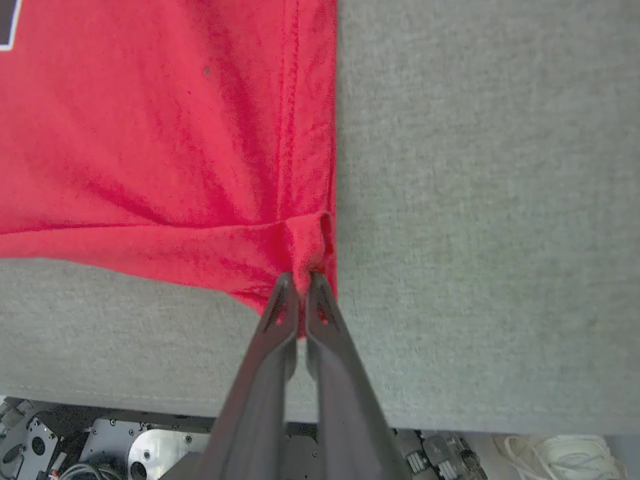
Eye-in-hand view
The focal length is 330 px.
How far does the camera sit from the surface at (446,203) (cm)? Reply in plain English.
About 11.5 centimeters.
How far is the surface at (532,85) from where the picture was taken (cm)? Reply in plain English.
10.4 centimeters, roughly.
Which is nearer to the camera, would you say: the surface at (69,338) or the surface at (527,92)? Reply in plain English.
the surface at (527,92)
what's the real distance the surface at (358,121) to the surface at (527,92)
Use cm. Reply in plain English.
~5.3 centimeters
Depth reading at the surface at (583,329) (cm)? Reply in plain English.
Around 11.7 centimeters.
